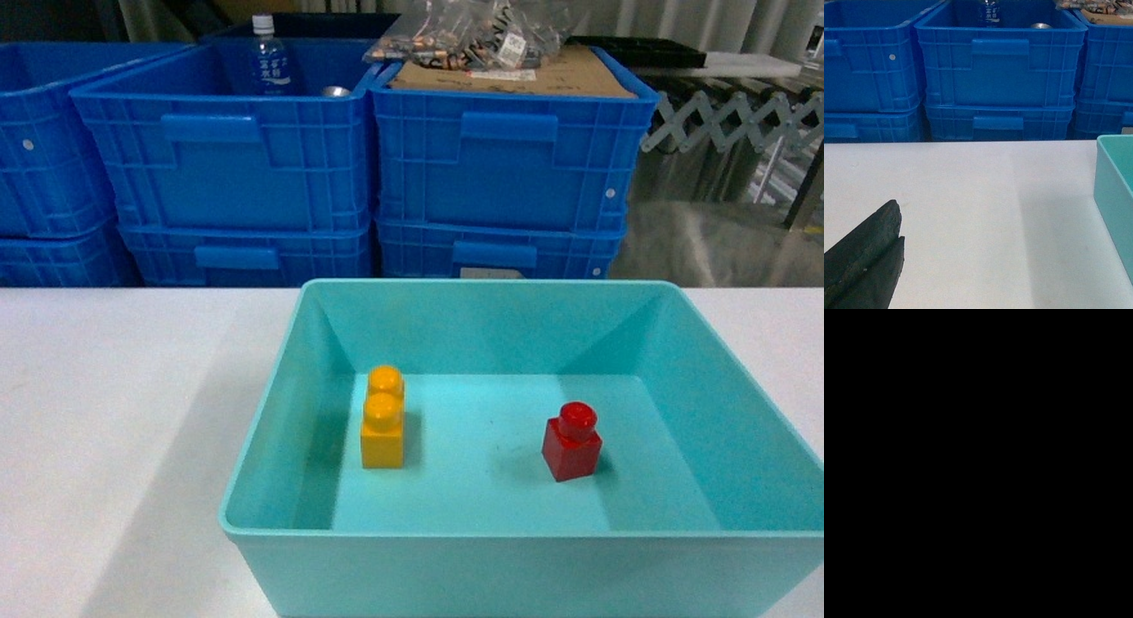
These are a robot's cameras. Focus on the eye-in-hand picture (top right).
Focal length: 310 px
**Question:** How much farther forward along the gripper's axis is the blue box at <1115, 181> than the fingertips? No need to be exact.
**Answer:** 21 centimetres

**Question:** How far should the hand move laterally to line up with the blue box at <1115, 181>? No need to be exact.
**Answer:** right by 13 centimetres

